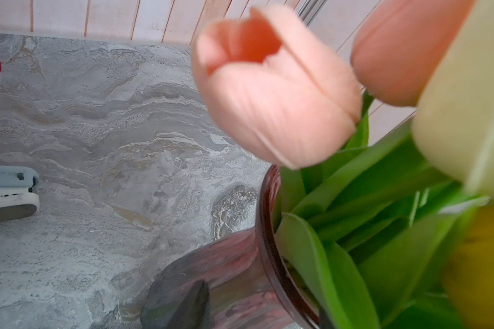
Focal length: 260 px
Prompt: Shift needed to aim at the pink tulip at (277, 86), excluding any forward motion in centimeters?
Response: 0.3 centimeters to the right, 7.2 centimeters up

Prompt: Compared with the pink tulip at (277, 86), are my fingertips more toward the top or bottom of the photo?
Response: bottom

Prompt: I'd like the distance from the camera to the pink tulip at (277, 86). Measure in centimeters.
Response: about 5.6 centimeters

